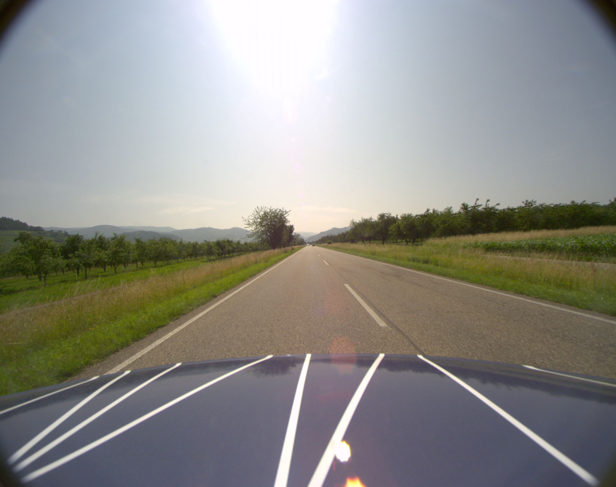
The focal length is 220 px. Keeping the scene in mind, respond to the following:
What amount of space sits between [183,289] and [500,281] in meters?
12.1

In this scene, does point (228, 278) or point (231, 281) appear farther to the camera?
point (228, 278)

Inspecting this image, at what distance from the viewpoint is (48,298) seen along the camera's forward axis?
16036mm

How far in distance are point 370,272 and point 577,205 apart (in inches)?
2870

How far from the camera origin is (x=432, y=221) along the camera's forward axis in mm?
41263

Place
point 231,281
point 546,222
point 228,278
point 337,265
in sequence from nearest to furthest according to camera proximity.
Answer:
1. point 231,281
2. point 228,278
3. point 337,265
4. point 546,222

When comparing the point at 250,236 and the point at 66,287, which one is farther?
the point at 250,236

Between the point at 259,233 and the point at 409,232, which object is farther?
the point at 259,233

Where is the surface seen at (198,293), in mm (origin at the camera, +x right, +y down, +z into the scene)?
(-4280, 1847, 8344)

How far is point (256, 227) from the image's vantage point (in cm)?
4894

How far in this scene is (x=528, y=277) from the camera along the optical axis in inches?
303

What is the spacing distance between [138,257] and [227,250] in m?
27.5

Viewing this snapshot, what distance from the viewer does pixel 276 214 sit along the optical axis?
1918 inches

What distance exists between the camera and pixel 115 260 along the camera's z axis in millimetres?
28072

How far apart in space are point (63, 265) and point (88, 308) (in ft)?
80.9

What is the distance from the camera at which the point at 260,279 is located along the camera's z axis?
10.7 metres

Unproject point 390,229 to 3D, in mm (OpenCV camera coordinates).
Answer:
(17512, -3612, 46682)

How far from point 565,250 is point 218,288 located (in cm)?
2039

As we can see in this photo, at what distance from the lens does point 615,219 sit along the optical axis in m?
54.6

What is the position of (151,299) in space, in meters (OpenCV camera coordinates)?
(-5.26, 1.77, 7.23)

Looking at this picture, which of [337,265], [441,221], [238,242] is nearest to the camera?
[337,265]

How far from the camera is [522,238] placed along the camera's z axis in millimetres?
25490

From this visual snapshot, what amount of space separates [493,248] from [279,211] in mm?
41694
